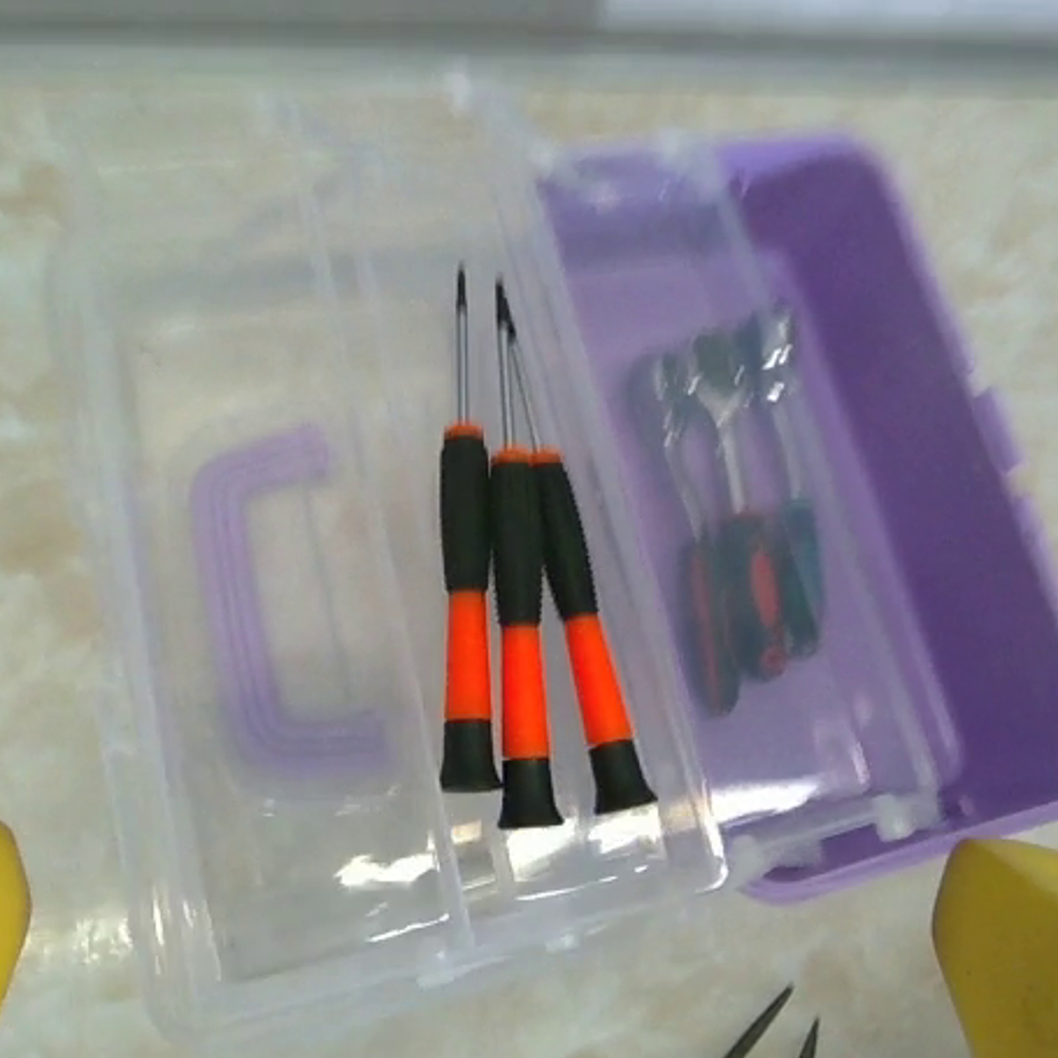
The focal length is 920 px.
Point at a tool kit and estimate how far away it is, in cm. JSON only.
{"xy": [422, 368], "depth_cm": 37.8}
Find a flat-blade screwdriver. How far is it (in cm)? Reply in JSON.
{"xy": [529, 805], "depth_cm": 21.7}
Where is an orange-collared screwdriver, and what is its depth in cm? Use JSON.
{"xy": [468, 770], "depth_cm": 21.6}
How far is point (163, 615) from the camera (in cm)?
33.0
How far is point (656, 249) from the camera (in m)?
0.397
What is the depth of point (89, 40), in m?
0.407
